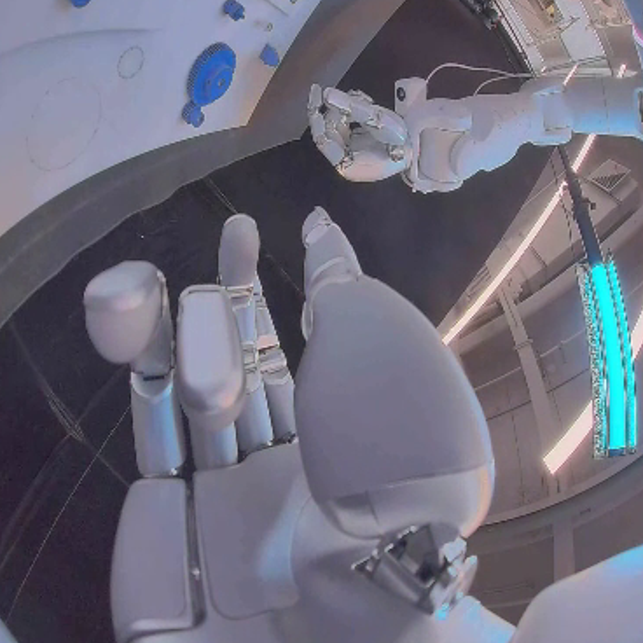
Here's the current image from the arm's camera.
**Question:** Which would the camera see as farther away: point (446, 259) or point (254, 69)?
A: point (446, 259)
B: point (254, 69)
**Answer:** A

**Question:** Could you figure out which of point (264, 257) and point (490, 409) is farther away?
A: point (490, 409)
B: point (264, 257)
**Answer:** A

**Question:** Any idea how far point (441, 294) is from point (254, 69)?
A: 238 centimeters
B: 441 centimeters
C: 128 centimeters
**Answer:** C

**Question:** Compare point (442, 254) with point (287, 173): which one is closer to the camera?
A: point (442, 254)
B: point (287, 173)
**Answer:** B

**Question:** Does point (441, 294) lie beyond 300 centimeters of the camera?
A: Yes
B: No
**Answer:** B

**Question:** Give an estimate of the distance between point (442, 254) and point (264, 257).
A: 53 centimeters
B: 92 centimeters
**Answer:** B

